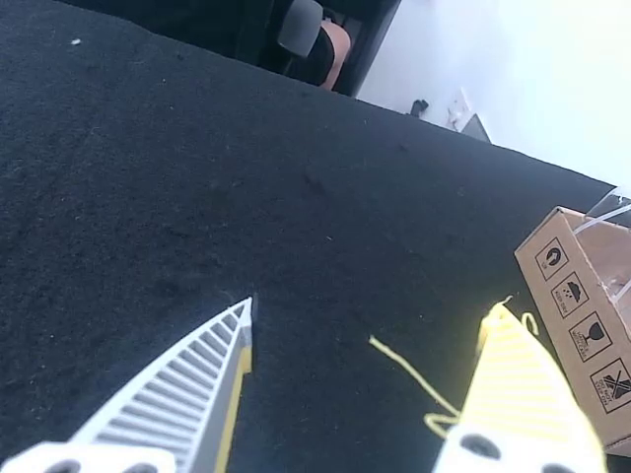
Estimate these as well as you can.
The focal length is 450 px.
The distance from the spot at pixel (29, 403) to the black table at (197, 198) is 14.8 cm.
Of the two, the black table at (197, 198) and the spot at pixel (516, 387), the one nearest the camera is the spot at pixel (516, 387).
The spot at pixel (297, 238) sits 29.3 cm from the camera.
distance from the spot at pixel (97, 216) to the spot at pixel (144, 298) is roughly 6.2 cm
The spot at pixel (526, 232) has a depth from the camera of 38.6 cm.
